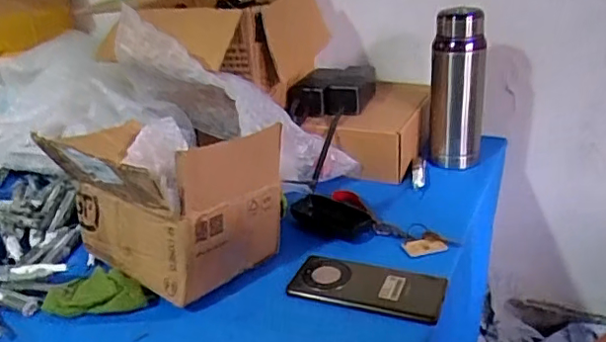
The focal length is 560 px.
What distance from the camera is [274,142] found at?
0.607 meters

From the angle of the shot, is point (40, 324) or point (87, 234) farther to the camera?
point (87, 234)

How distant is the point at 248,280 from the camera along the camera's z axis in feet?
2.057

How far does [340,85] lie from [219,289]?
0.406m

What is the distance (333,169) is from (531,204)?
0.379 m

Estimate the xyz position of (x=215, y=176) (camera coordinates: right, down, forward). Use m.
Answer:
(-0.087, 0.005, 0.557)

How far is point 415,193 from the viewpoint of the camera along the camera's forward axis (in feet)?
2.590

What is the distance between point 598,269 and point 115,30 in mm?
905

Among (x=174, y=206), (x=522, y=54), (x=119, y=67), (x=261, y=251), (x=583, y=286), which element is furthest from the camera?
(x=583, y=286)

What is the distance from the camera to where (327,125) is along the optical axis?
0.860 m

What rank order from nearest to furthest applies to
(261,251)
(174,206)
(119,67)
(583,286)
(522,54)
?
(174,206) → (261,251) → (119,67) → (522,54) → (583,286)

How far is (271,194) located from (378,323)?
188 millimetres

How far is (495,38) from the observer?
0.812m

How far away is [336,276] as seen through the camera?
1.986 feet

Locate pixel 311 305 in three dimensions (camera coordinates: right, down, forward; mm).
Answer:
(9, 142, 589)

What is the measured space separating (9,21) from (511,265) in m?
1.090

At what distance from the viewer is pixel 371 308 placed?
57.1 cm

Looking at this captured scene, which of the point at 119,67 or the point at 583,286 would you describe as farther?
the point at 583,286

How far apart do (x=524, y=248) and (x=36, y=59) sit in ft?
3.025

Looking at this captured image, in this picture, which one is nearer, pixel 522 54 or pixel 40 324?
pixel 40 324

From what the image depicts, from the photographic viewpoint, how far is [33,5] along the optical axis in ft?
3.774

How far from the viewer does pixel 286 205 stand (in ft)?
2.461

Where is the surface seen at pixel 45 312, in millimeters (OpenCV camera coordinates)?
(-277, 152, 599)
